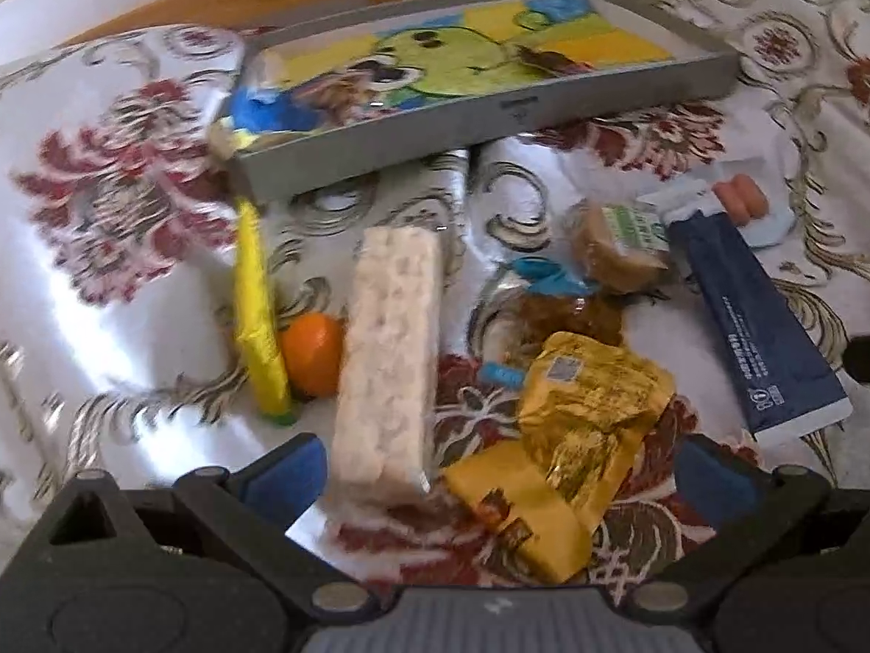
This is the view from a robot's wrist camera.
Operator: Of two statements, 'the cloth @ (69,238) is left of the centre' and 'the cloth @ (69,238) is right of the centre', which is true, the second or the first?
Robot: The first.
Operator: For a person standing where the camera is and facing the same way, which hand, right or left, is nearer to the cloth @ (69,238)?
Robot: Left.
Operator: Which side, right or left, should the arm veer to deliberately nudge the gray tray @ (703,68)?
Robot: Right.
